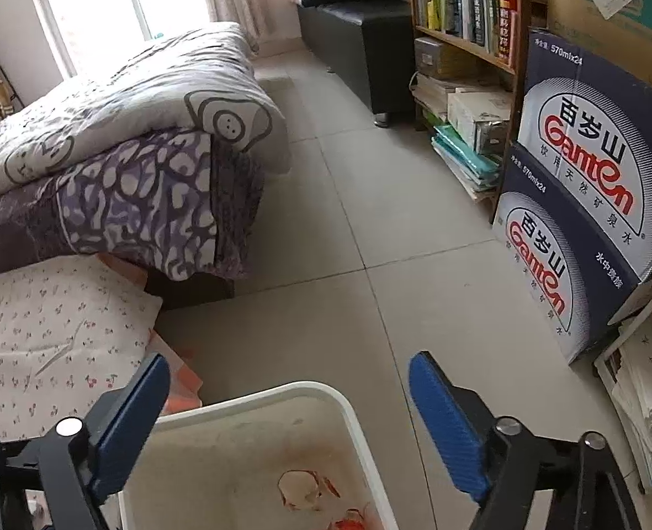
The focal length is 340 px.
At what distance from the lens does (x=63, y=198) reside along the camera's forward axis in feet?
1.390

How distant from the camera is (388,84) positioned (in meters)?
0.948

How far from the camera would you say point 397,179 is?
884 mm

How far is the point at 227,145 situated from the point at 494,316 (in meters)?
0.560

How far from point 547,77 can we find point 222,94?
1.769ft

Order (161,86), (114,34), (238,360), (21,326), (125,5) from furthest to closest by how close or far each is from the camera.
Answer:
(114,34) → (125,5) → (238,360) → (161,86) → (21,326)

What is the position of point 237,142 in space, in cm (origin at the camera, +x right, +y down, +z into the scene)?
(-13.8, -19.6, 50.6)

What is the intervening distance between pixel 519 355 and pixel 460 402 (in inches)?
21.99

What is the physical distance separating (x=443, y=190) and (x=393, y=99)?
1.247 feet

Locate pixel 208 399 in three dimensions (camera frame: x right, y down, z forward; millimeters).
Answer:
(-202, 237, 540)

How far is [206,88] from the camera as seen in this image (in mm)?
485

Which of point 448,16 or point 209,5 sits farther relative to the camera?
point 209,5

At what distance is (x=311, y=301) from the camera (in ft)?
2.160

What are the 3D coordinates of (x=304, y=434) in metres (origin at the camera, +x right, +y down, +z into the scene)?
(-0.021, 0.191, 0.350)

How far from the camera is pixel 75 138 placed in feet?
1.434

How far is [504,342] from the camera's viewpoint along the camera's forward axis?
55.1 centimetres

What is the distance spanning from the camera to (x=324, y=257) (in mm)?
729

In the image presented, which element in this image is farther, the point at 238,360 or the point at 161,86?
the point at 238,360

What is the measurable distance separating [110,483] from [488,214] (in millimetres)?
857

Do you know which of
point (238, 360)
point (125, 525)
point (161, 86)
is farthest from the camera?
point (238, 360)

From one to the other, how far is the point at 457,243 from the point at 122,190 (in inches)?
25.90

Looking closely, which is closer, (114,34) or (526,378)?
(526,378)

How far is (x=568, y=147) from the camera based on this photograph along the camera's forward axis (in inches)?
16.38
